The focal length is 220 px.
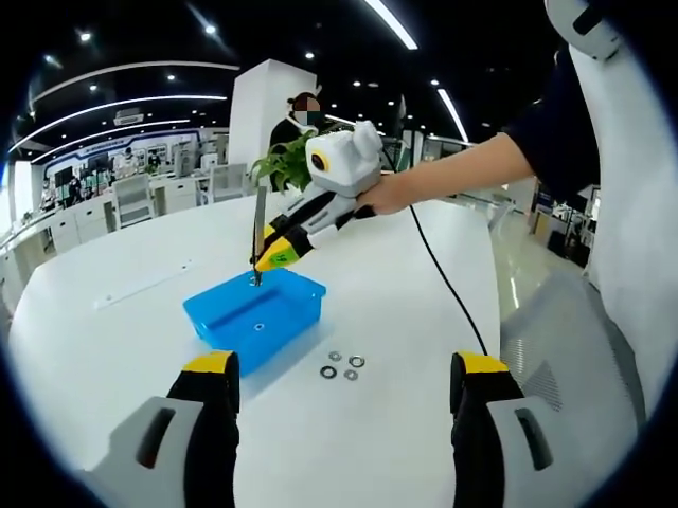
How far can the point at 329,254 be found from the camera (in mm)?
529

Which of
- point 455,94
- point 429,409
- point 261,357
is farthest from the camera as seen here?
point 455,94

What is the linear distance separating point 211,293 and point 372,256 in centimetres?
37.1

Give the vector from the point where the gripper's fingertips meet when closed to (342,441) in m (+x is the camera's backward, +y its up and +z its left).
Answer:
(-0.037, -0.114, 0.004)

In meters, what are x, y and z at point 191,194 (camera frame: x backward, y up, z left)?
(-2.068, 0.693, 1.746)

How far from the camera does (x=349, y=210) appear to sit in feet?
0.790

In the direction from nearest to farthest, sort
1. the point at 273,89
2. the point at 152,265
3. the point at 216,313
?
1. the point at 216,313
2. the point at 152,265
3. the point at 273,89

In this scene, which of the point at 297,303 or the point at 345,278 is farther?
the point at 345,278

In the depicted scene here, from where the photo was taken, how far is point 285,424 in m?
0.163

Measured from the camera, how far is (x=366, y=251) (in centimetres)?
56.3

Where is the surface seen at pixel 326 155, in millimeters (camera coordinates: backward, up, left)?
(-215, 103, 17)

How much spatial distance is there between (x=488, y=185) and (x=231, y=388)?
1.117ft

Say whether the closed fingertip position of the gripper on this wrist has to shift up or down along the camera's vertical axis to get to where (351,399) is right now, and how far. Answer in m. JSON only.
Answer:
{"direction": "down", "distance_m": 0.094}

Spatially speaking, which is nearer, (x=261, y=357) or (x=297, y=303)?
(x=261, y=357)

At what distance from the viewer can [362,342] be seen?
11.11 inches

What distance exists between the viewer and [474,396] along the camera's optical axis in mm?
63

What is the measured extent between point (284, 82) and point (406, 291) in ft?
11.764

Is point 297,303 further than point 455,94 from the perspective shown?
No

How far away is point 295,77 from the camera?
2653 mm

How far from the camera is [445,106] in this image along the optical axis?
3631 mm

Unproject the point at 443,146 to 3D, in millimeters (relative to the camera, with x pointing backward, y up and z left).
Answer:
(-4863, 2777, -2564)

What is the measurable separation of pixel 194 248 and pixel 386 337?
503 millimetres

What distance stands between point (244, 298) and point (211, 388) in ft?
0.895

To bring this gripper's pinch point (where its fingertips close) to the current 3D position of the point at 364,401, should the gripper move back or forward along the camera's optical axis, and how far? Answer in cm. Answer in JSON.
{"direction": "forward", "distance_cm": 8.3}

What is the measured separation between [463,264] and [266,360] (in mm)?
523

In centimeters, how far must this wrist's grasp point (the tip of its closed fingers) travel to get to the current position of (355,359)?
15.5

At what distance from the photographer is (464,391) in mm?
70
